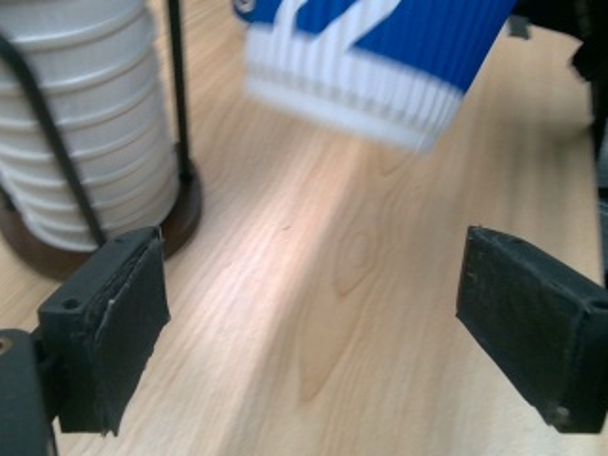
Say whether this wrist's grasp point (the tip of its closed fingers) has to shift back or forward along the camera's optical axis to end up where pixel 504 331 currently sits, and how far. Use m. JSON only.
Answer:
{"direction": "back", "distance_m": 0.026}

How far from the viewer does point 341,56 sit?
0.290ft

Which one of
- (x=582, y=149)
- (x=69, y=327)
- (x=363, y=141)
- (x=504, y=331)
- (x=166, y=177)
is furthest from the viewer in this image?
(x=582, y=149)

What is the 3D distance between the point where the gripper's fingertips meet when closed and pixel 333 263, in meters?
0.111

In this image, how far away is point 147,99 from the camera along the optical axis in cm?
15.7

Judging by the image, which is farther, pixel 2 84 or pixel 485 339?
pixel 2 84

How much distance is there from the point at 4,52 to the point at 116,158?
5.6 cm

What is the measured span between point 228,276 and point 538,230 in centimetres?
18.7

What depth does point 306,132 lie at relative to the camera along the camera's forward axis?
287 mm

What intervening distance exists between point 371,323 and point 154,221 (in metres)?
0.118

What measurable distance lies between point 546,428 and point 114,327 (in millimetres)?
189

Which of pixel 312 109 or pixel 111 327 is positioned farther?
pixel 312 109

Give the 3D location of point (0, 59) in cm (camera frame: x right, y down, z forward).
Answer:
(-8.4, -4.7, 10.6)

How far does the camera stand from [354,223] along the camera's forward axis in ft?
0.794

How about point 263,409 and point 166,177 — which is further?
point 166,177

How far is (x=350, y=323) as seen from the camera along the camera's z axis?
7.91 inches

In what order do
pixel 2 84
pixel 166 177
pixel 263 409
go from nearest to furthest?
1. pixel 2 84
2. pixel 263 409
3. pixel 166 177

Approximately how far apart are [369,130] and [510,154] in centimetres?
24.5

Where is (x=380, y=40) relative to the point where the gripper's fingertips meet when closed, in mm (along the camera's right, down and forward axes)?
(15, -45, -26)

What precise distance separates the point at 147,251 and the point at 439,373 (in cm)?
15.4

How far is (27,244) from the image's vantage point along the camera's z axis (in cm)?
18.8

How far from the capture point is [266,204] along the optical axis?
241mm

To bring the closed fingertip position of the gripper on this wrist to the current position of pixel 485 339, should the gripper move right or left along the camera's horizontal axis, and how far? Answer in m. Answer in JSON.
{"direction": "right", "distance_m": 0.039}

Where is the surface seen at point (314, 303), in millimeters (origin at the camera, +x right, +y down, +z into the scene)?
(5, 37, 205)

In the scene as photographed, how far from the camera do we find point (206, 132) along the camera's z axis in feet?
0.892

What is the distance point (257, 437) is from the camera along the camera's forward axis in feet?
0.537

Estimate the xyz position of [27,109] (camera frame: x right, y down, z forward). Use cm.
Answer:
(-9.1, -3.9, 12.8)
